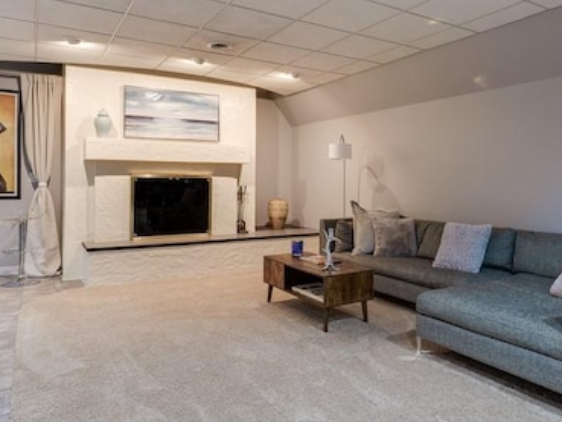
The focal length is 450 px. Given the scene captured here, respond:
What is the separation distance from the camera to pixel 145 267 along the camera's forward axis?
5.40 m

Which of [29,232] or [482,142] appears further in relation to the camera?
[29,232]

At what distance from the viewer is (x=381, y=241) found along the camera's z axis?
482 cm

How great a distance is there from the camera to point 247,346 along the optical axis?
3.36 m

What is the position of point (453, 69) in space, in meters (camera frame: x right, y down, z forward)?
(1.77, -1.46, 4.44)

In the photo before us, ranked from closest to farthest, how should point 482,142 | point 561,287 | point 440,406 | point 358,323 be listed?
point 440,406, point 561,287, point 358,323, point 482,142

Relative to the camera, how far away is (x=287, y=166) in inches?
297

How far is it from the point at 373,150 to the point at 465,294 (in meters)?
3.17

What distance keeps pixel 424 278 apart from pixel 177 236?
3.24m

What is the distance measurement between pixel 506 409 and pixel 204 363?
1.84 meters

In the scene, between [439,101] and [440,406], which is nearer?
[440,406]

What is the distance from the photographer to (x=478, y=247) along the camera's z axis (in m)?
4.09

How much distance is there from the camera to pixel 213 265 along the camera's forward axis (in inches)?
229

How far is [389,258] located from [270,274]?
49.6 inches

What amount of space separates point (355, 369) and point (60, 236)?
451 centimetres

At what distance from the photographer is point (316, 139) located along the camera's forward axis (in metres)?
6.95

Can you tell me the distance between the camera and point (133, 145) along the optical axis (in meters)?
5.53

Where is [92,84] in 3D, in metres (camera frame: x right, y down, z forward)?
(-2.33, -1.57, 5.48)

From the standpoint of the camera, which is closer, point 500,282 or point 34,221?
point 500,282

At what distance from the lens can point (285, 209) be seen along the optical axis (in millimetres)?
6959

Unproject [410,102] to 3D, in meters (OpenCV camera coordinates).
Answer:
(1.57, -1.31, 5.26)

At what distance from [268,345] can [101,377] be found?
115 cm

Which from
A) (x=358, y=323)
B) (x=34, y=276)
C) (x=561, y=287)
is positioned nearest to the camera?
(x=561, y=287)
